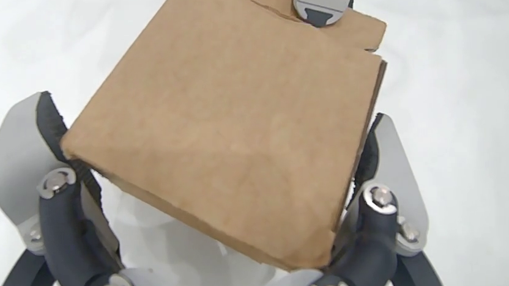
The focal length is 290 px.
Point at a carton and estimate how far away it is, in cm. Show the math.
Position in the image: (222, 117)
Opposite edges: (124, 54), (357, 158)
Apparent size = sqrt((357 - 124)**2 + (158 - 54)**2) = 255 px
Real size ~ 8.0 cm
Depth = focal length * real size / apparent size = 290 * 8.0 / 255 = 9.1 cm
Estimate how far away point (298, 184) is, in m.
0.08
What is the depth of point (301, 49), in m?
0.10
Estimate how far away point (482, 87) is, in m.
0.21
